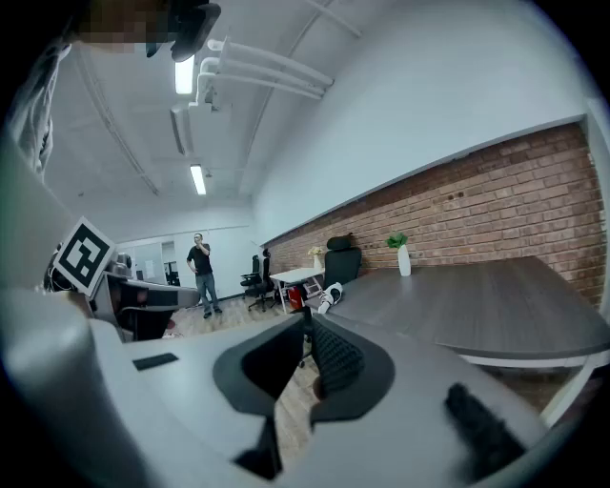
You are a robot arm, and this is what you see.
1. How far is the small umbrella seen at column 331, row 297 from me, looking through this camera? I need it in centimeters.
69.0 cm
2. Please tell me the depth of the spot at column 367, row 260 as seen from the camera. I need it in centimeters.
135.4 cm
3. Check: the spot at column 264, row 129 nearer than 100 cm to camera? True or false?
False
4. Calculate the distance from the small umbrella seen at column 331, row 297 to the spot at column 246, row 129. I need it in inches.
113.4 in
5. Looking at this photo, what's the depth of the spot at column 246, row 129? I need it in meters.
2.025 m
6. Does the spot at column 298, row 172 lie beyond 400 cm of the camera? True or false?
False
